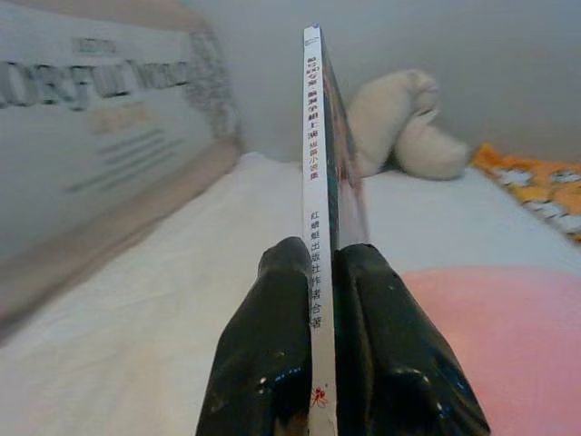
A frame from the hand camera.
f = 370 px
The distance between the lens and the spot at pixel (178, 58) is 93.1 centimetres.
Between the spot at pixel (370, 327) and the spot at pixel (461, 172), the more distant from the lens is the spot at pixel (461, 172).
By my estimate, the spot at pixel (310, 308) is 7.7 centimetres from the camera.
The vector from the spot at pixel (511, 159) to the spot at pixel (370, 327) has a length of 129.5 centimetres.
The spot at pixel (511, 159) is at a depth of 115.3 centimetres.
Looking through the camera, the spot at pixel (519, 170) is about 106.6 centimetres away.
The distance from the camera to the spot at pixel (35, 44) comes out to 53.9 centimetres.
